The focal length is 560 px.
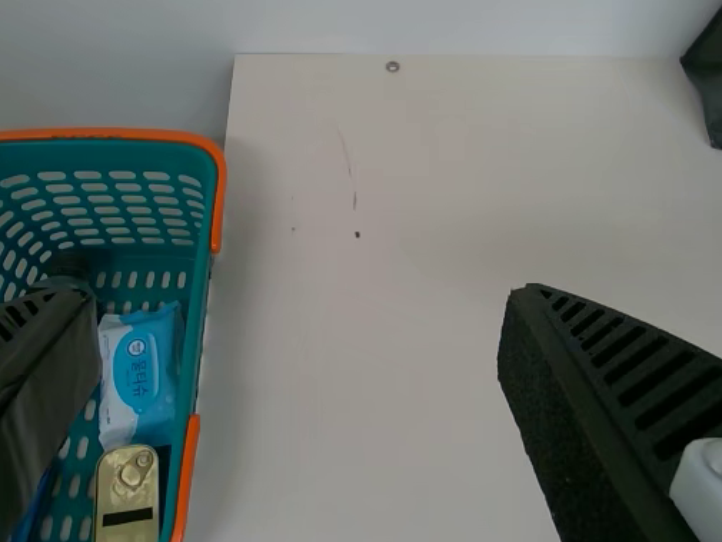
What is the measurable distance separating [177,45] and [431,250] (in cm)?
34.7

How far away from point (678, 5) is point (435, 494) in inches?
20.56

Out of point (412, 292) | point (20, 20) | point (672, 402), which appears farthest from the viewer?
point (20, 20)

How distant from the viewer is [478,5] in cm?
54.7

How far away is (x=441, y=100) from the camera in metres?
0.57

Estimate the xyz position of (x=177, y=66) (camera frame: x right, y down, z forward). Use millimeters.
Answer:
(-202, -226, 599)

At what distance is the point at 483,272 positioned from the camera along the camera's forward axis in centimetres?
49.1

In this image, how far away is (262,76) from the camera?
1.891 ft

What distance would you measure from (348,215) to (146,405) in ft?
0.84

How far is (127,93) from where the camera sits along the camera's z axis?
62.9cm

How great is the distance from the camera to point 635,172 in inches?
21.44

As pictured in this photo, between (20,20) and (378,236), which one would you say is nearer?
(378,236)

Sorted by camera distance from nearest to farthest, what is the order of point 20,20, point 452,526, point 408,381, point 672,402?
point 672,402, point 452,526, point 408,381, point 20,20

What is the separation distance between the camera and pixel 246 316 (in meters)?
0.46

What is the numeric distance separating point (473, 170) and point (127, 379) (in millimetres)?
385

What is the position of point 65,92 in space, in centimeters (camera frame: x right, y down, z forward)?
(-34.4, -20.7, 62.2)

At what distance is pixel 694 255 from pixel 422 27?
33.9 cm

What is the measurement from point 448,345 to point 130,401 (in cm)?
29.7

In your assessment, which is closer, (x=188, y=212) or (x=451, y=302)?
(x=451, y=302)

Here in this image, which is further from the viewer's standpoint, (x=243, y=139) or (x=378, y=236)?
(x=243, y=139)

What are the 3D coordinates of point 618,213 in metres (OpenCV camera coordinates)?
(0.238, -0.053, 0.522)

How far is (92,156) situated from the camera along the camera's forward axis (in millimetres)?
502

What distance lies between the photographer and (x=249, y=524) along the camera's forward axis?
39.7cm
